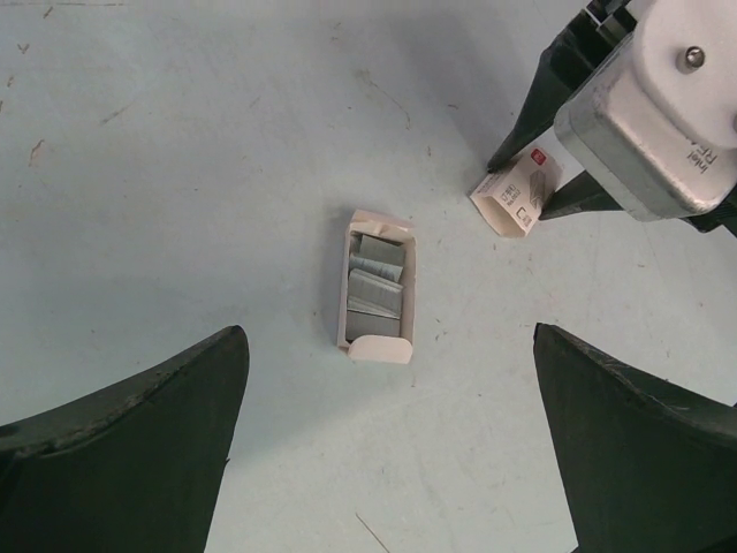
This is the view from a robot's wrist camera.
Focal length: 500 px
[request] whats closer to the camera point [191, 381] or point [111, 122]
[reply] Point [191, 381].
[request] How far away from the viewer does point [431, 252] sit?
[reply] 25.0 cm.
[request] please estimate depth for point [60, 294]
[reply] 18.0 cm.
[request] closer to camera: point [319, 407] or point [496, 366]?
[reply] Point [319, 407].
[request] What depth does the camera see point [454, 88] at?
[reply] 28.5 cm.
